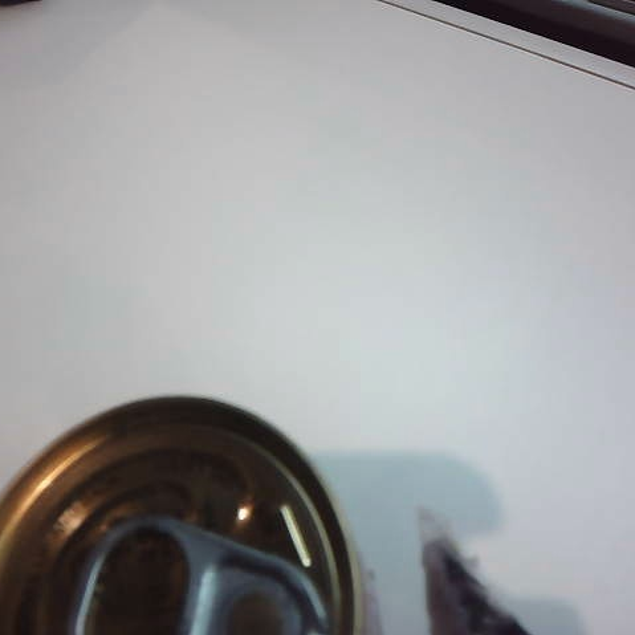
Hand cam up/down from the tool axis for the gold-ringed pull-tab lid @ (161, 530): Up
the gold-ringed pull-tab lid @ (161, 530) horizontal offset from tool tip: Left by 0.004 m
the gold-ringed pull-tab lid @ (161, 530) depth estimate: 0.079 m
